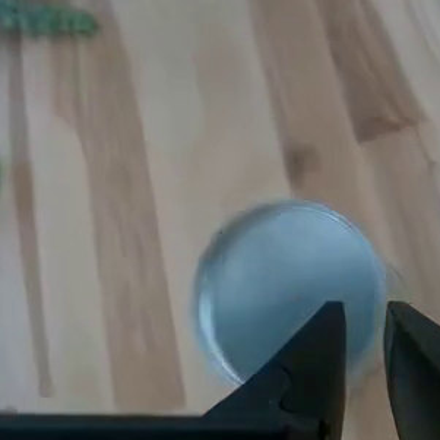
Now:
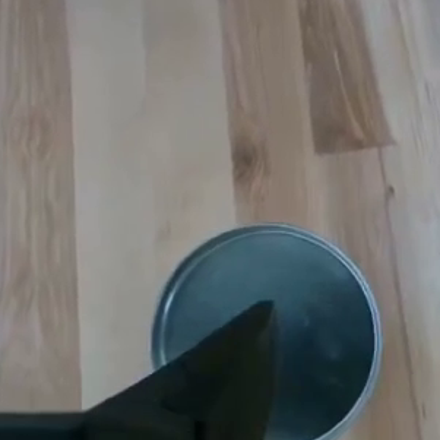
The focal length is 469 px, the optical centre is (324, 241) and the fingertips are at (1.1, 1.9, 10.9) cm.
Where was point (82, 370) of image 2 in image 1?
[183, 371]
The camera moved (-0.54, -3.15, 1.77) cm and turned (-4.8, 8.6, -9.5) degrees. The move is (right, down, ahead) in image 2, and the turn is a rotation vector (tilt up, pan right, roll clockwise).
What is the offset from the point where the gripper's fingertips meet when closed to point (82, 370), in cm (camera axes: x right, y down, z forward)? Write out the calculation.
Match in image 1: (183, 371)
Lens distortion: small
With the camera's turn undone = (183, 371) rotated by (4.8, -8.6, 9.5) degrees = (88, 304)
Parallax in y = 304 - 370 = -66 px
Pixels from centre = 304 - 241 = 63 px
Depth = (focal length · move down - pixels from centre · move ahead) / parallax = (469 · (-3.15) - 63 · 1.77) / (-66) = (-1477.35 - 111.51) / (-66) = -1588.86 / (-66) = 24.1 cm
Right of the camera = (x - centre x) · depth / focal length = (82 - 324) · 24.1 / 469 = -12.4 cm
Down from the camera = (y - centre y) · depth / focal length = (370 - 241) · 24.1 / 469 = 6.6 cm
Offset = (right, down, depth) - fingertips = (-12.4, 6.6, 24.1) - (1.1, 1.9, 10.9) = (-13.5, 4.7, 13.2) cm
Would closing now pinch that exact spot? no
